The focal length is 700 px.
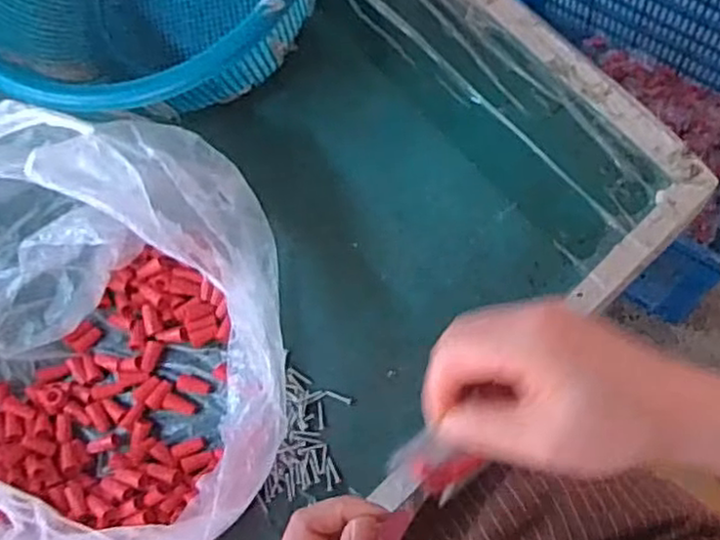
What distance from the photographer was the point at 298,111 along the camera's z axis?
0.56m

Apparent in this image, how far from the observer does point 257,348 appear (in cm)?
45.8

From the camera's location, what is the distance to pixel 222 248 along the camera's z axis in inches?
19.00

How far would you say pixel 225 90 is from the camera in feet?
1.78

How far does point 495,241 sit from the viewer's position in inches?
20.16

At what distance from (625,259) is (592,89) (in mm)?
131

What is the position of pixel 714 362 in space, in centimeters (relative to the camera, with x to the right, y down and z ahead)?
(62.3, 16.2, 115.2)

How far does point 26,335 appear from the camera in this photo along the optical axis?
0.54 meters

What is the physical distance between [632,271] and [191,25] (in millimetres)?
391

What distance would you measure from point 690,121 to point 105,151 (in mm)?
1060

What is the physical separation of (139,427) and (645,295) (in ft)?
3.10

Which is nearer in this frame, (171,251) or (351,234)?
(171,251)

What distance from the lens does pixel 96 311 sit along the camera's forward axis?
554 millimetres

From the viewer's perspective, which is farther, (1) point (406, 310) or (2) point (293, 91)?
(2) point (293, 91)

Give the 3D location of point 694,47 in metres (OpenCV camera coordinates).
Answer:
(0.569, -0.372, 1.181)

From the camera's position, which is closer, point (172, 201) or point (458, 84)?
point (172, 201)

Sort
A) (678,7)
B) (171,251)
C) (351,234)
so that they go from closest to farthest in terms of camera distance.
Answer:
(171,251) < (351,234) < (678,7)

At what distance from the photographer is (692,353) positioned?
1166 millimetres

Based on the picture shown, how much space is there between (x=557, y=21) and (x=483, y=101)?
89.1cm

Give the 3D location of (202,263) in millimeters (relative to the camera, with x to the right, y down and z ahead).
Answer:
(-100, -2, 477)

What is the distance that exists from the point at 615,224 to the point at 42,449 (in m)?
0.45

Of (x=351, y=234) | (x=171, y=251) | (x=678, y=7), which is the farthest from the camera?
(x=678, y=7)

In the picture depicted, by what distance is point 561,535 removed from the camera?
0.47 metres
